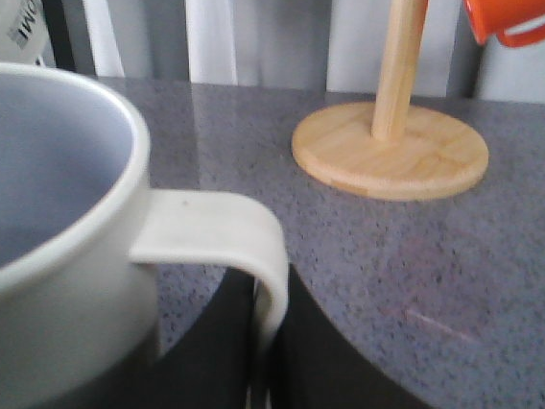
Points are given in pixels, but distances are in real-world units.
Input: Give an estimate of the distance between the spot at pixel <422, 80> and the spot at pixel <411, 158>.
Output: 15.2 cm
Input: Less than 16 cm between the lens and the spot at pixel <411, 158>? Answer yes or no.
Output: no
Input: Estimate depth: the spot at pixel <458, 402>.
Output: 17.7 cm
